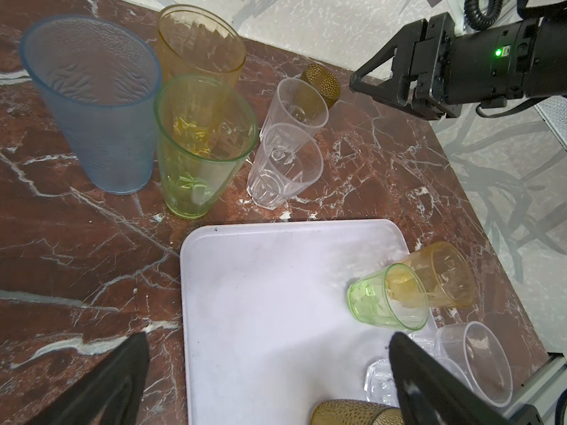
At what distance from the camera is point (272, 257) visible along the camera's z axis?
0.322 metres

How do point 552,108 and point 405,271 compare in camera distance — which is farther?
point 552,108

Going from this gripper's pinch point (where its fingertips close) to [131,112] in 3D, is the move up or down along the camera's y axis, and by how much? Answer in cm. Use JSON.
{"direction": "up", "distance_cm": 11.8}

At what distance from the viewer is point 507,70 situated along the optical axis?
20.7 centimetres

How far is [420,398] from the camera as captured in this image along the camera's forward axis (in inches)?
3.28

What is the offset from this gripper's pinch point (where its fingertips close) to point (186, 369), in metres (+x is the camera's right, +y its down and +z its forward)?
(-0.088, 0.092, 0.130)

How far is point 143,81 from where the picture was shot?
20.6cm

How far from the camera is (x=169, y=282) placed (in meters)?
0.256

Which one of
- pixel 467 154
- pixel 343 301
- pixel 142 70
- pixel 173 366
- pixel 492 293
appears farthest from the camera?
pixel 467 154

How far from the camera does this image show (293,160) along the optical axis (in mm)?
346

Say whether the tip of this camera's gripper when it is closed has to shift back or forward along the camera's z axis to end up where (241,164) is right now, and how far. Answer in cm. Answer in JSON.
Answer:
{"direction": "forward", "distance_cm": 10.5}

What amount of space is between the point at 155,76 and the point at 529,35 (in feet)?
0.983

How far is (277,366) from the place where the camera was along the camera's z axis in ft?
0.899

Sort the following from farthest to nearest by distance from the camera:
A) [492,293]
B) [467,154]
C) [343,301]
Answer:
[467,154] → [492,293] → [343,301]

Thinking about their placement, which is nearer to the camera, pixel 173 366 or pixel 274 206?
pixel 173 366

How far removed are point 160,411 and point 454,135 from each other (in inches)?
34.75

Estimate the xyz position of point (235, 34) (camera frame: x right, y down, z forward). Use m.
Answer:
(-0.050, -0.173, 0.245)

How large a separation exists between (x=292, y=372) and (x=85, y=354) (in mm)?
209

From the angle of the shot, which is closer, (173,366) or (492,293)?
(173,366)

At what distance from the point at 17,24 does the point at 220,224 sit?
349 millimetres

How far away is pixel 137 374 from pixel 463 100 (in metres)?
0.314

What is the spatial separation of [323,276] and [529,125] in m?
0.643

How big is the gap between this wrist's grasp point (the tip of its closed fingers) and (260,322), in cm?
20.2

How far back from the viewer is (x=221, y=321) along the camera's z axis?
0.862 feet

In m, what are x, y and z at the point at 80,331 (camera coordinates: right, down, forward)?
(-0.186, 0.101, 0.207)

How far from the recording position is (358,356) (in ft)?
1.069

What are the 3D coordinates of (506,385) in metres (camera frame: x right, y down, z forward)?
(0.271, 0.198, 0.308)
